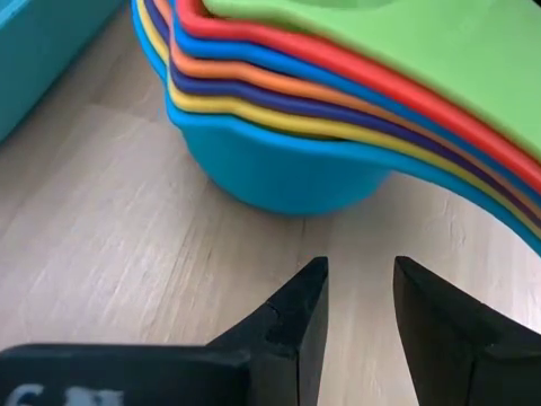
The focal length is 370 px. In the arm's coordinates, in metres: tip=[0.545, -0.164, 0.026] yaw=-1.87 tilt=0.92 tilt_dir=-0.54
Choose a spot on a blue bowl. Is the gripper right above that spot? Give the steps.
Blue bowl: at (25, 35)
Where the gripper would land: (340, 287)
Gap right in the picture ≈ -0.095 m
Gap up in the picture ≈ 0.043 m
Picture right, in the arm's axes = (cos(yaw), sin(yaw)) = (cos(-1.87), sin(-1.87)) = (-0.295, -0.956)
Picture up, in the arm's axes = (-sin(yaw), cos(yaw)) = (0.956, -0.295)
Move = gap right × picture right + gap up × picture up = -0.095 × (-0.295, -0.956) + 0.043 × (0.956, -0.295) = (0.069, 0.078) m
New position = tip + move = (0.545, -0.164) + (0.069, 0.078) = (0.614, -0.086) m
Distance to move = √(0.069² + 0.078²) = 0.104 m
Lined up (within 0.02 m)? 0.104 ≥ 0.02, so no
